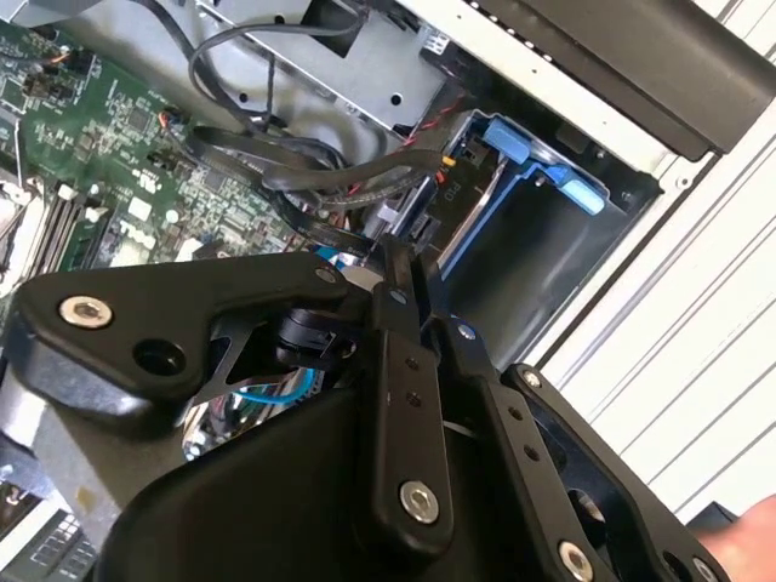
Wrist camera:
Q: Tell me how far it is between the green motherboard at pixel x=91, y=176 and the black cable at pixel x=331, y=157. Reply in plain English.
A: Best guess: 16.5 cm.
